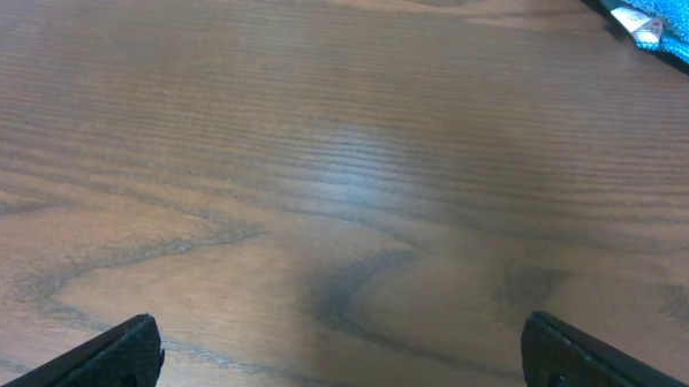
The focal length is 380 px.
three-part gripper move to the small white tag at 644,27 (cm): 20 right, 8 up, 20 forward
